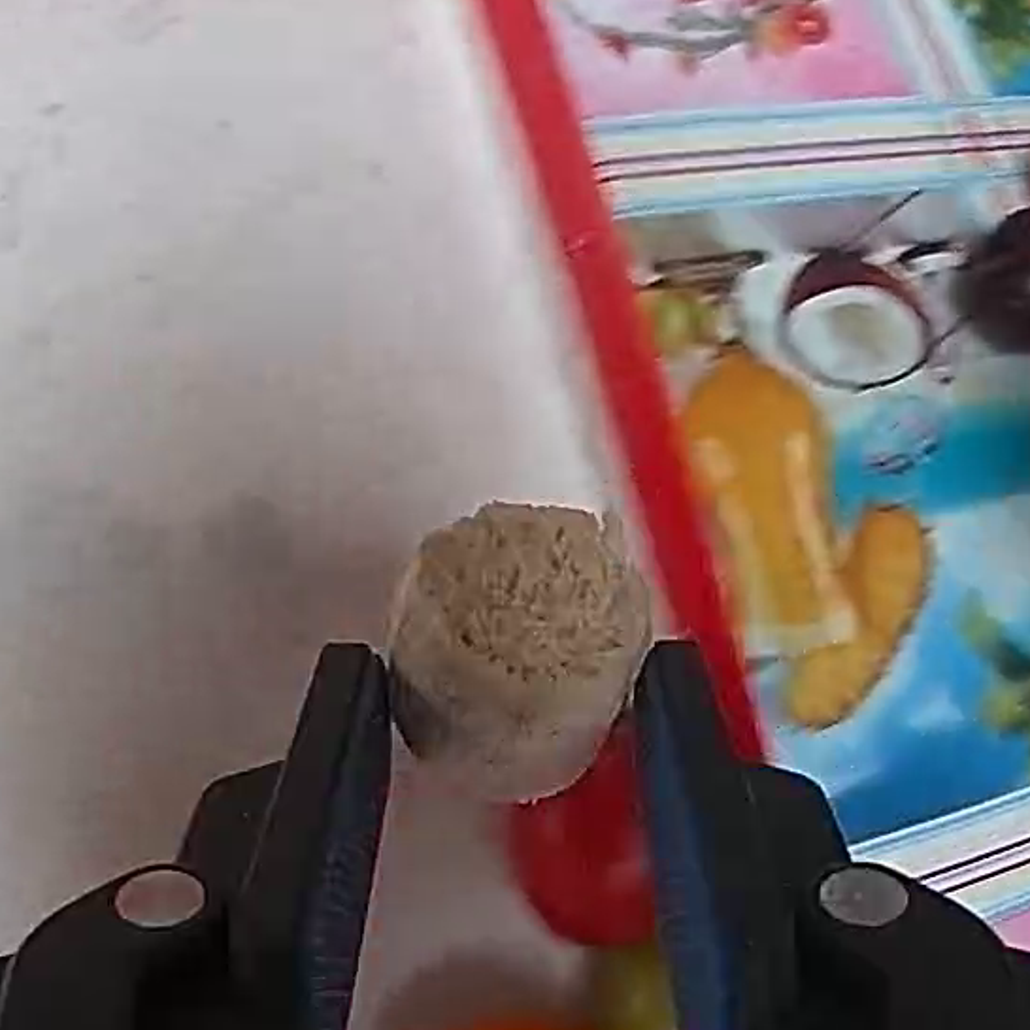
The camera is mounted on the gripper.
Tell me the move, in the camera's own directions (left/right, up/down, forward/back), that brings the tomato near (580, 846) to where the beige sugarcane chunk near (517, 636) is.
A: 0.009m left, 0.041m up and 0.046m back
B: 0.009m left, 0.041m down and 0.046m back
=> A
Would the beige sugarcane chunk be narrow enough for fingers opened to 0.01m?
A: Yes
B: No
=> B
